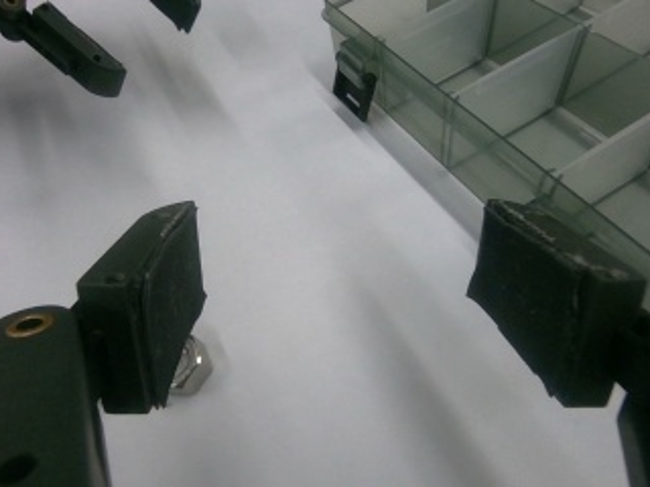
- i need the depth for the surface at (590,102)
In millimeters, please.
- Around 192 mm.
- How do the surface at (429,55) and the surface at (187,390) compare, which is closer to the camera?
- The surface at (187,390).
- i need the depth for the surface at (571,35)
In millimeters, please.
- Around 175 mm.
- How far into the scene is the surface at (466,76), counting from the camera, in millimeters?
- Around 229 mm.
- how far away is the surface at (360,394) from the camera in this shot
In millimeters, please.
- Around 155 mm.
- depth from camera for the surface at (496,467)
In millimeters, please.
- Around 137 mm.
